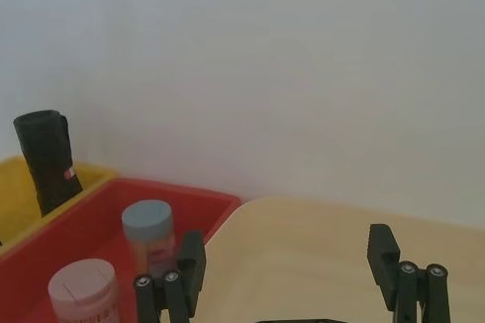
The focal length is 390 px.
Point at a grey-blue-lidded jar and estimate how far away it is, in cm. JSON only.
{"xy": [146, 220], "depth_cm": 38.1}
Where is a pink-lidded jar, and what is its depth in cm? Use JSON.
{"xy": [83, 289], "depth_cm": 29.6}
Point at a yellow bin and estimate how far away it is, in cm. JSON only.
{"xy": [6, 191], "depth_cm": 50.3}
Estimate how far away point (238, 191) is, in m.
0.474
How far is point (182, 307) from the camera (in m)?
0.138
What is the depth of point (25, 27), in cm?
47.5
